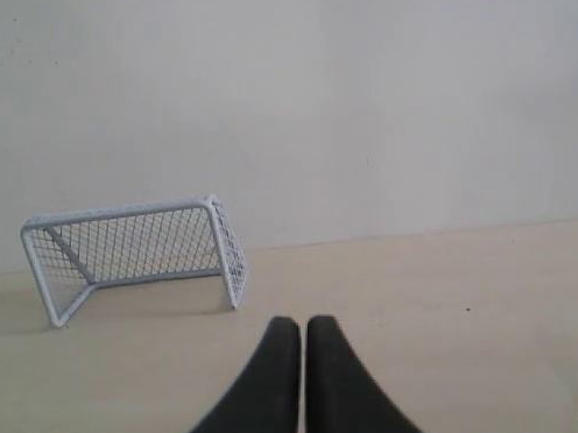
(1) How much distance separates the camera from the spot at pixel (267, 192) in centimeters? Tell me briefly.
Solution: Roughly 72.9 cm from the viewpoint.
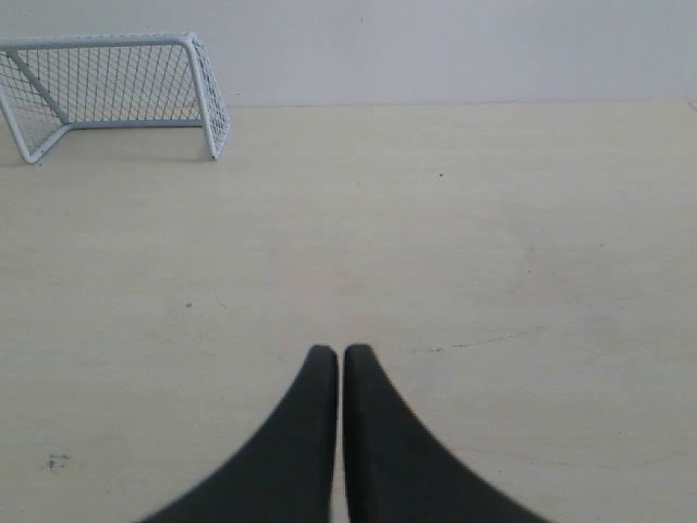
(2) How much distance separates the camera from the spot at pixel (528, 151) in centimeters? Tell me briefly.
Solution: Roughly 57.4 cm from the viewpoint.
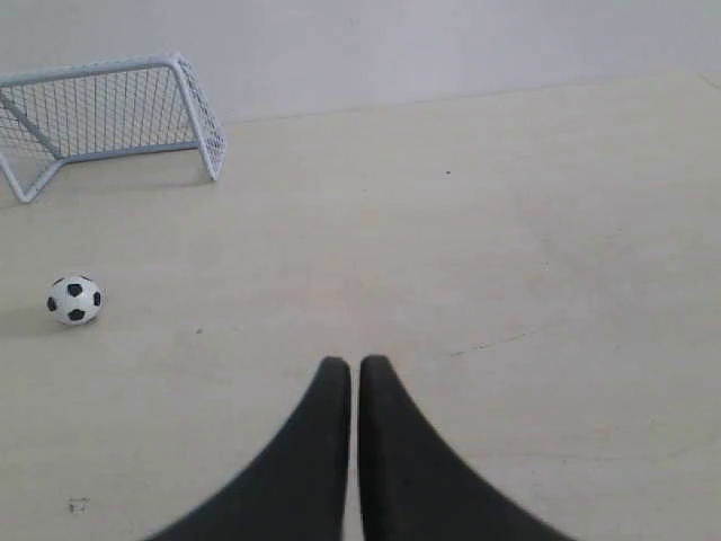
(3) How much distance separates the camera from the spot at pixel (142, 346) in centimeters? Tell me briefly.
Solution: Roughly 38.7 cm from the viewpoint.
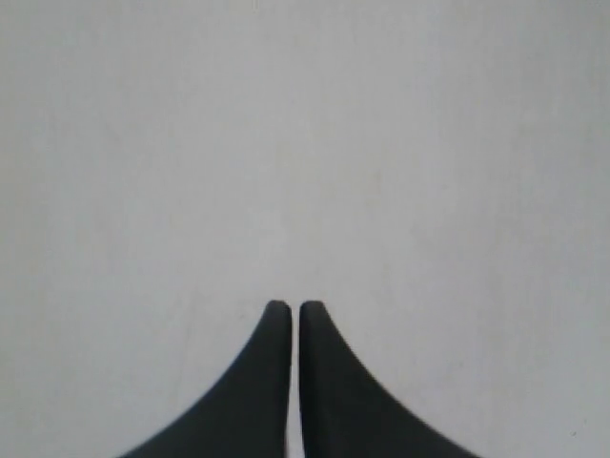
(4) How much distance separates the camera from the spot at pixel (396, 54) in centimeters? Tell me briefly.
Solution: Roughly 18.6 cm from the viewpoint.
